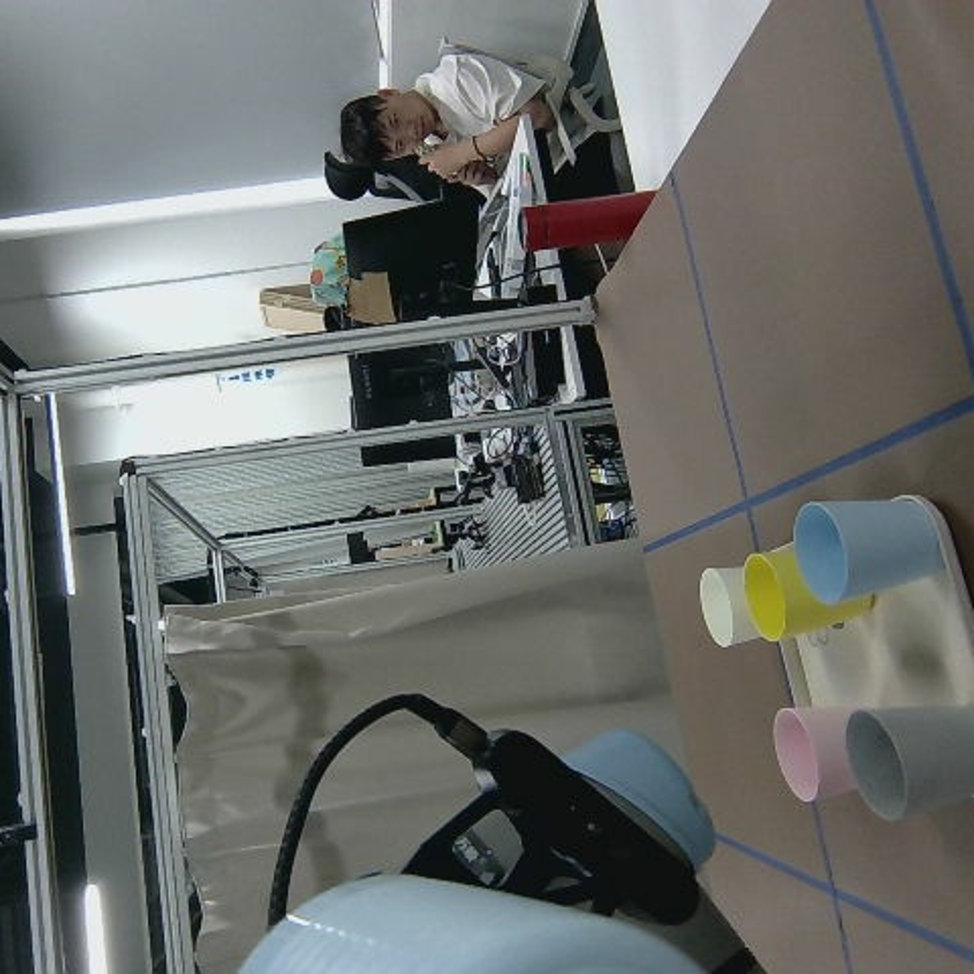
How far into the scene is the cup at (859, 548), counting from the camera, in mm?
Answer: 658
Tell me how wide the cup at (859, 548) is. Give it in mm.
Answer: 63
